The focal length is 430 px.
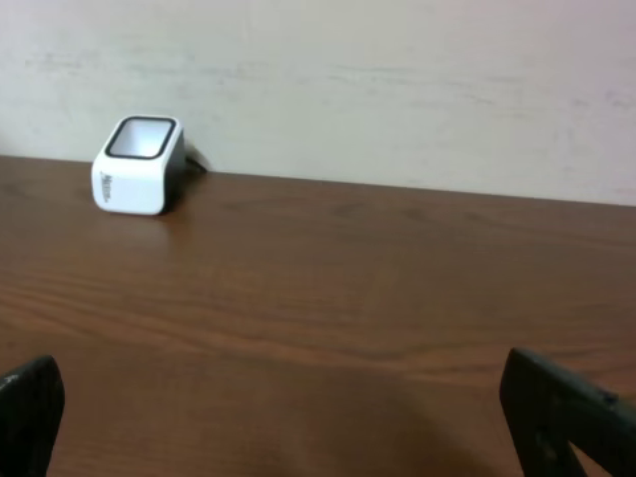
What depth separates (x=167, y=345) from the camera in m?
0.32

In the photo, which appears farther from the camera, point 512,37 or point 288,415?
point 512,37

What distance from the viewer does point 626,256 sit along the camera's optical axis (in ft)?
1.56

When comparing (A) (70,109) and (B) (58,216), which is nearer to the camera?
(B) (58,216)

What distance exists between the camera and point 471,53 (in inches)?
20.01

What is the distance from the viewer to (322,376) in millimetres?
303

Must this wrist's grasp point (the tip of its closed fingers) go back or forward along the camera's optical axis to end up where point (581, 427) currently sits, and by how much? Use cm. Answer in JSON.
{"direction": "back", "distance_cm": 1.8}

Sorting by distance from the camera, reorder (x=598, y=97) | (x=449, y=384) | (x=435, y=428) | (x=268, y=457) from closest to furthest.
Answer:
(x=268, y=457) → (x=435, y=428) → (x=449, y=384) → (x=598, y=97)

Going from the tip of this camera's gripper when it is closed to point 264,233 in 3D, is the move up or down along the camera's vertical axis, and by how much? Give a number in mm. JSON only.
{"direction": "up", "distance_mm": 39}

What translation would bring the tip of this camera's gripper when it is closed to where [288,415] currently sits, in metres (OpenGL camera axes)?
(-0.010, -0.078, -0.179)

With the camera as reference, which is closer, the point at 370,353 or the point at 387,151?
the point at 370,353

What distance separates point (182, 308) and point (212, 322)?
0.03 meters

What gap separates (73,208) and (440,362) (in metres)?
0.43

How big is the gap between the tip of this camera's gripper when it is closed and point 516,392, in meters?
0.05

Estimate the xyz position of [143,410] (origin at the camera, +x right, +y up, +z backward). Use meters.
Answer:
(-0.112, -0.111, -0.266)

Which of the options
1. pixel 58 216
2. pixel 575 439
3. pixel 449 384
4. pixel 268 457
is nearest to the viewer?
pixel 575 439

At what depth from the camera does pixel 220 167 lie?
1.955 feet

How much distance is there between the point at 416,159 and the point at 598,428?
0.52 meters

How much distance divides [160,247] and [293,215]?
0.510 ft

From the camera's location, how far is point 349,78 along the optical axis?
20.81 inches

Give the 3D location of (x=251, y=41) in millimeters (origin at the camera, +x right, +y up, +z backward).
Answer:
(-82, 239, -514)

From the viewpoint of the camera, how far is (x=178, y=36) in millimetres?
515

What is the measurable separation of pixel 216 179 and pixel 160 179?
131mm

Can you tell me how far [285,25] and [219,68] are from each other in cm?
9.7

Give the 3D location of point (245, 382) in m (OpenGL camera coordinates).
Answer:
(-0.050, -0.099, -0.293)

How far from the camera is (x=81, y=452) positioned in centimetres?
23.8

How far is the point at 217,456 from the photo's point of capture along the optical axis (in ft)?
0.81
